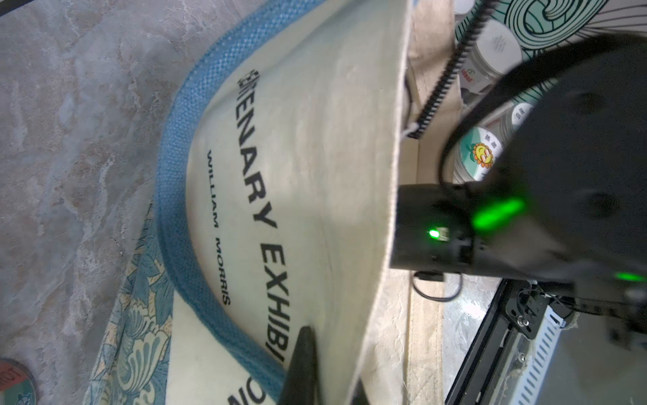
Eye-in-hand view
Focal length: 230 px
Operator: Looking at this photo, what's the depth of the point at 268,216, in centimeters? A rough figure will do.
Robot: I'd say 10cm.
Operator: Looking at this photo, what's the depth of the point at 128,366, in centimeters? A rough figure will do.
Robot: I'd say 19cm.
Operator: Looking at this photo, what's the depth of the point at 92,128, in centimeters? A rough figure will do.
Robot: I'd say 26cm.
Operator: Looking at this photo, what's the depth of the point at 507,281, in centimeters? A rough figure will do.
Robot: I'd say 37cm.
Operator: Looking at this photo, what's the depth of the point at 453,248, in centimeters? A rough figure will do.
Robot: I'd say 13cm.
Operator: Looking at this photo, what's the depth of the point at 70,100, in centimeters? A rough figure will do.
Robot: I'd say 26cm.
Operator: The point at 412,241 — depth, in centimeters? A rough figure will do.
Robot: Maybe 14cm.
